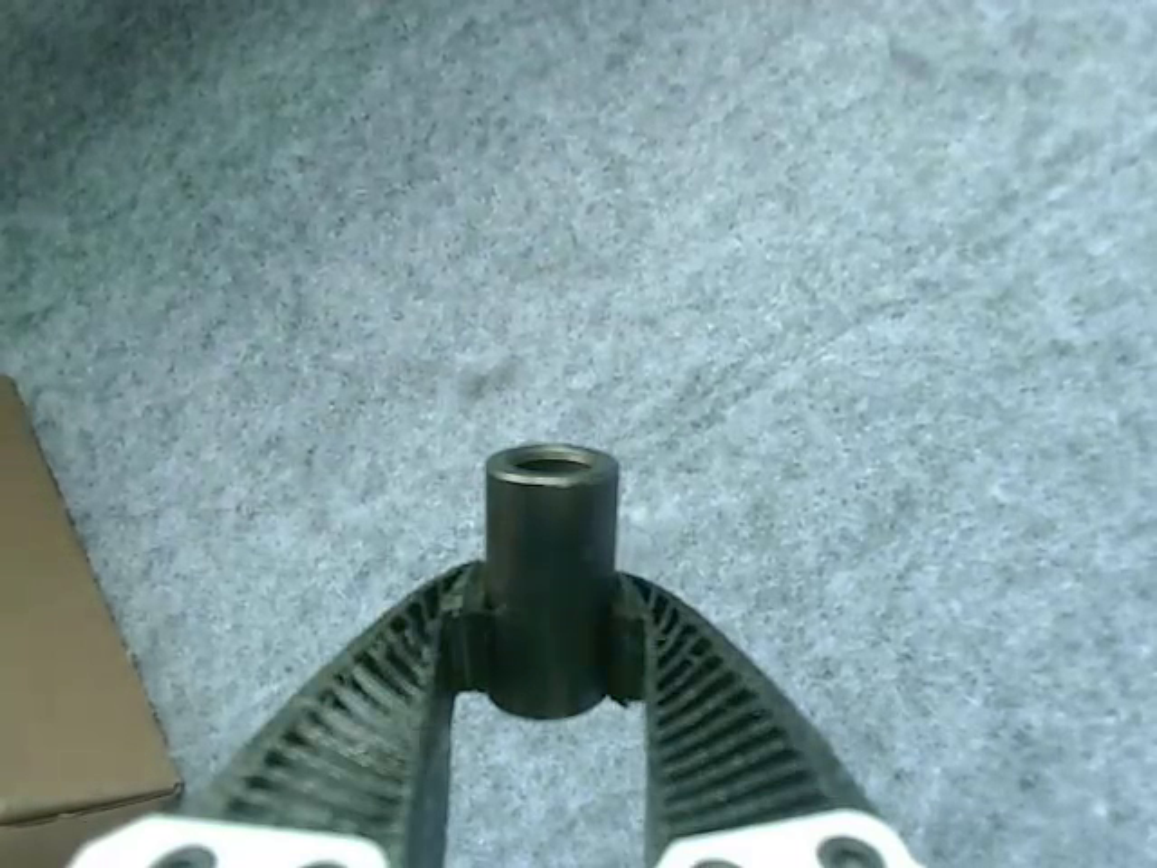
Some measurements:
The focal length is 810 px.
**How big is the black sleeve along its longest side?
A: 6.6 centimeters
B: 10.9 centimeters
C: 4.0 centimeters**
C: 4.0 centimeters

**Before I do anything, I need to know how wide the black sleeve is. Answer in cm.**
1.9 centimeters

